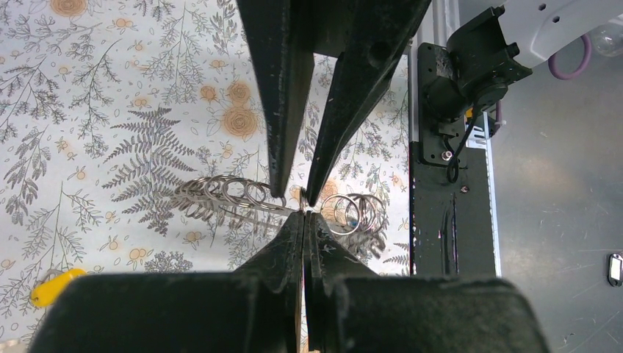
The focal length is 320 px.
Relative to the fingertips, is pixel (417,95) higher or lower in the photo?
higher

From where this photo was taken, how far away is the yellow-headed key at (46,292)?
31.0cm

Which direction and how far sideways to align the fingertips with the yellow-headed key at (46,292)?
26.2cm to the left

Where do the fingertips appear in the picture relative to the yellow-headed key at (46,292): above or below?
above

